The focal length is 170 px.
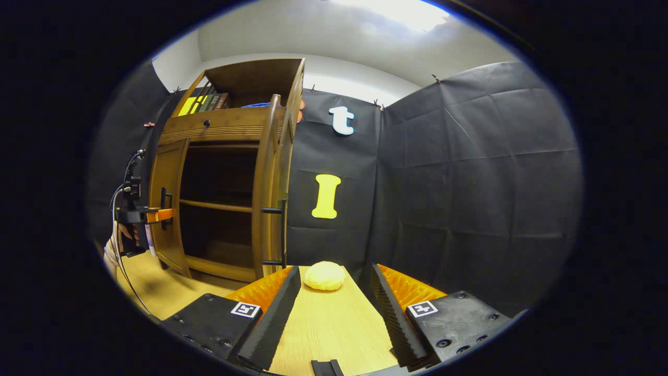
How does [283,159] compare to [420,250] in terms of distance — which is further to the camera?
[420,250]

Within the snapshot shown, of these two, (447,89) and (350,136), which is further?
(350,136)

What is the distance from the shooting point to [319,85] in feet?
3.86

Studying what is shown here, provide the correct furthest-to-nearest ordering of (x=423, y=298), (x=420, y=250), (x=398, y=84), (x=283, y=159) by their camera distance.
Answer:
(x=398, y=84) → (x=420, y=250) → (x=283, y=159) → (x=423, y=298)

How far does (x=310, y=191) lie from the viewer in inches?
42.90

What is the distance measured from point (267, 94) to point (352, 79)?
0.96m

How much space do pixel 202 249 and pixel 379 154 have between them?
1.32 meters

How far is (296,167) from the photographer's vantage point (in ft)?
3.49

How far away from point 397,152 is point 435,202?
18.06 inches

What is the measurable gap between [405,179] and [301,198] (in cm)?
66.4

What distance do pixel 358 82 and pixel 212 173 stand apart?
1.53 metres

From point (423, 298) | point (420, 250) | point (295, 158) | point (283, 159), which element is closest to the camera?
point (423, 298)

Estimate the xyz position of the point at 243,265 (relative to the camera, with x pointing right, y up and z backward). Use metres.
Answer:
(-0.386, -0.349, -0.570)

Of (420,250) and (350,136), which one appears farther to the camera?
(350,136)

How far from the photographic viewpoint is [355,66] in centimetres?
135.8

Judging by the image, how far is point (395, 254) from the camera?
891 mm

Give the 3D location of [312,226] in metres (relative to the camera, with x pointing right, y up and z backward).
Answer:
(-0.153, -0.261, -1.093)

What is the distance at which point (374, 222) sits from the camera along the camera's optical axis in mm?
1132

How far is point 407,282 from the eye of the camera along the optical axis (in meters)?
0.10

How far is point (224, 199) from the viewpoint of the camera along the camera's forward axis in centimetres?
72.9

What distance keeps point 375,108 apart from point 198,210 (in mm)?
1548

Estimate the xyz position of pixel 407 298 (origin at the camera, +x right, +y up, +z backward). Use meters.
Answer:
(0.045, -0.075, -0.077)

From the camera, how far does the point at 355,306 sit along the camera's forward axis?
460mm
